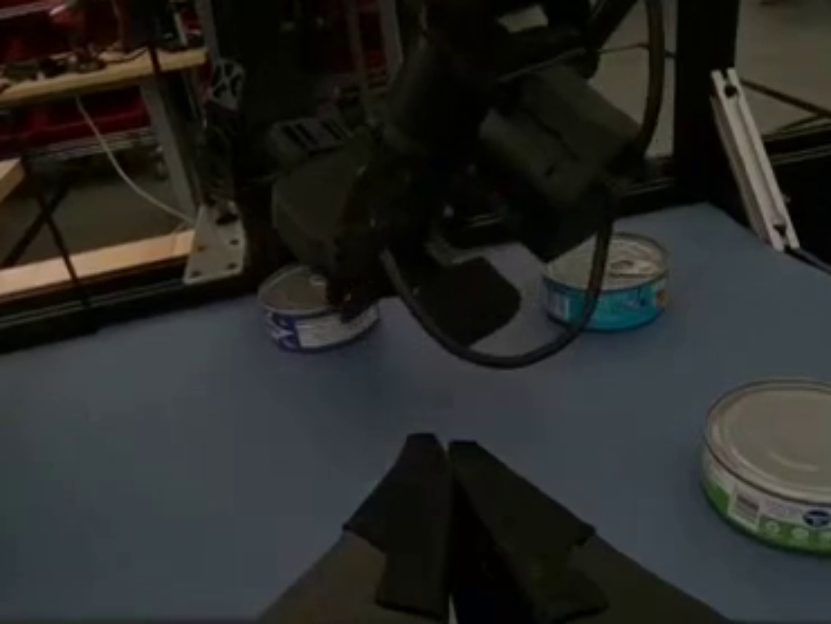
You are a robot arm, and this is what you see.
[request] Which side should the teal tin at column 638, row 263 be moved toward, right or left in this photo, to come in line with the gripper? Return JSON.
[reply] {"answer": "left"}
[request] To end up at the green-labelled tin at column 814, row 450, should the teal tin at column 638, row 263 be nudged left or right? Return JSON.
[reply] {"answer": "right"}
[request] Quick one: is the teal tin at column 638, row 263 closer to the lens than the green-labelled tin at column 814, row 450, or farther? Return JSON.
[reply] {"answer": "farther"}
